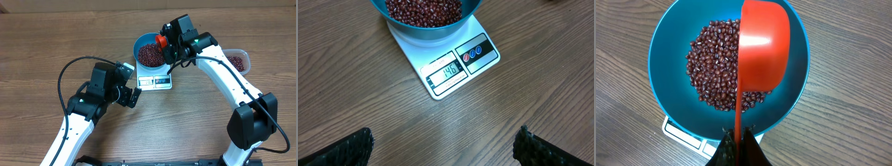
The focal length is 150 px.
The spot at pixel (639,138) appears at a camera distance of ten inches.
From the viewpoint of this photo, the blue bowl seen at (665,51) is seven inches away.
For the spot at pixel (864,19) versus the red scoop seen at (763,54), the deeper object is the spot at pixel (864,19).
From where the picture was taken, the spot at pixel (842,7) is about nine inches away.
The estimated distance from the red scoop seen at (763,54) to the spot at pixel (796,146) is eight inches.
Of the spot at pixel (694,57) and the spot at pixel (659,69), the one with the larger depth is the spot at pixel (694,57).
The straight-line distance between the spot at pixel (864,19) and the blue bowl seen at (665,51) is twelve inches.
